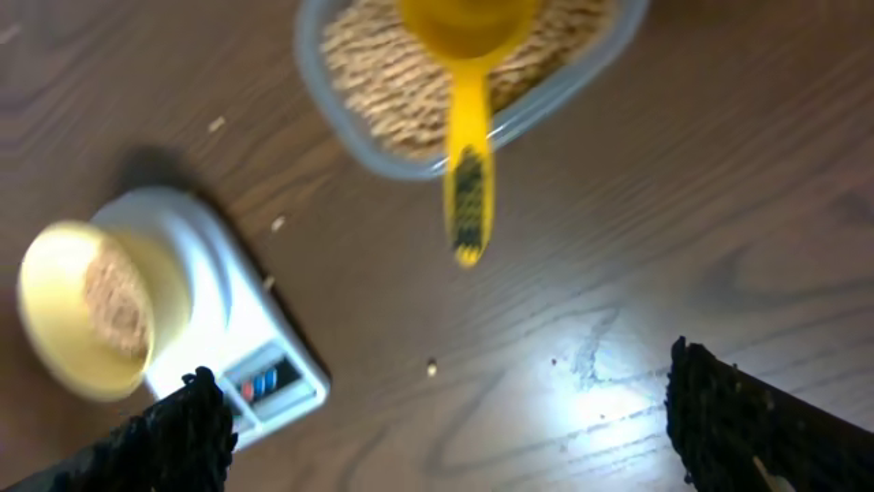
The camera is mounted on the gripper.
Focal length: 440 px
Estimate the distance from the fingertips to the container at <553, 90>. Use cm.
15.9cm.
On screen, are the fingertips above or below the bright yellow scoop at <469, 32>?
Below.
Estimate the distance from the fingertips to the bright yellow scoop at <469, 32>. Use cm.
18.4cm.
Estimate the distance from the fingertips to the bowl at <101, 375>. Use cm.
33.4cm.
